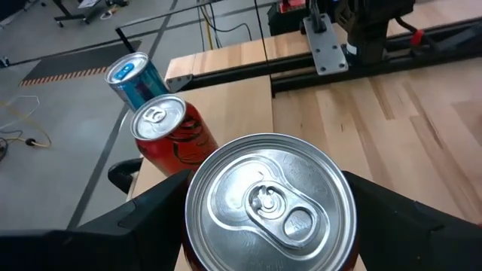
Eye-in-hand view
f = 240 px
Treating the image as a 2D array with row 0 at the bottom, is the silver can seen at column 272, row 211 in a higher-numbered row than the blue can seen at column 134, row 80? No.
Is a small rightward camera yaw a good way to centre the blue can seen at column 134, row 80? No.
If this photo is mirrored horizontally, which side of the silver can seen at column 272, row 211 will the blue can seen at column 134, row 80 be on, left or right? Right.
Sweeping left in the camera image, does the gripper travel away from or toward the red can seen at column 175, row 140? Toward.
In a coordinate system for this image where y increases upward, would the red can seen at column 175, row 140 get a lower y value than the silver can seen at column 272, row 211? No.
